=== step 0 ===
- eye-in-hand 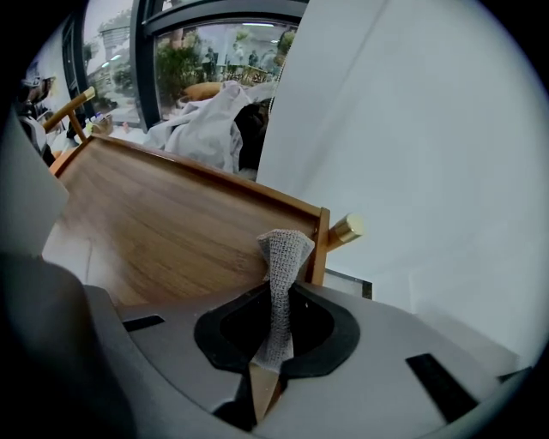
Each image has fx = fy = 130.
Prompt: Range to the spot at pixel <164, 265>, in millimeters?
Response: 95

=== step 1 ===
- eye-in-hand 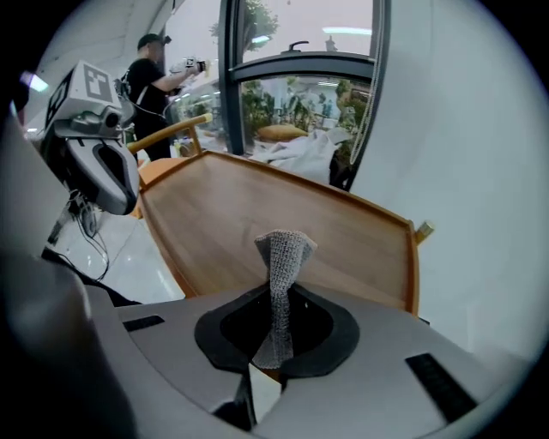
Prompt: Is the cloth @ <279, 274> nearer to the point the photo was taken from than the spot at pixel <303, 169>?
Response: yes

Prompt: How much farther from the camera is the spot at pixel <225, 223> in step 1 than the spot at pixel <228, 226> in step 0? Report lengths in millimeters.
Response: 84

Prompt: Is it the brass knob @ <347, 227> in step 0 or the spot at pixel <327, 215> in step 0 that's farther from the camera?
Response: spot at pixel <327, 215> in step 0

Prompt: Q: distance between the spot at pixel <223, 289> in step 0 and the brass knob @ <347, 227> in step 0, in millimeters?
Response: 126

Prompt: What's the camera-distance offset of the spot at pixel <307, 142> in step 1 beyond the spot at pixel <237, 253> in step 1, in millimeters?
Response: 378

